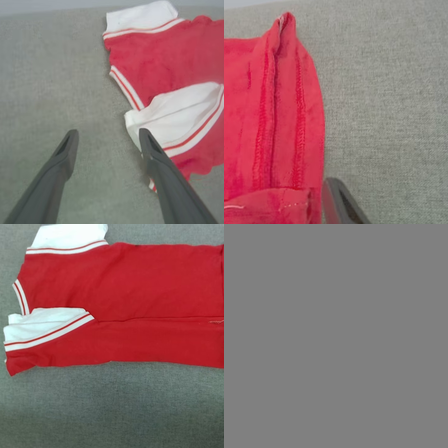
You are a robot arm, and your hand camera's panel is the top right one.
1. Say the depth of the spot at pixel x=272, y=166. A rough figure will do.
Depth: 0.17 m.
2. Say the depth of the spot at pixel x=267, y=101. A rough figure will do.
Depth: 0.19 m.
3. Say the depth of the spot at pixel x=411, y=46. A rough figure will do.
Depth: 0.24 m.
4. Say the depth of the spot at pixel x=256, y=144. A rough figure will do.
Depth: 0.17 m.
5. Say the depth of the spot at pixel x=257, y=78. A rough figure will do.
Depth: 0.21 m.
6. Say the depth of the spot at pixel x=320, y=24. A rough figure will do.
Depth: 0.27 m.
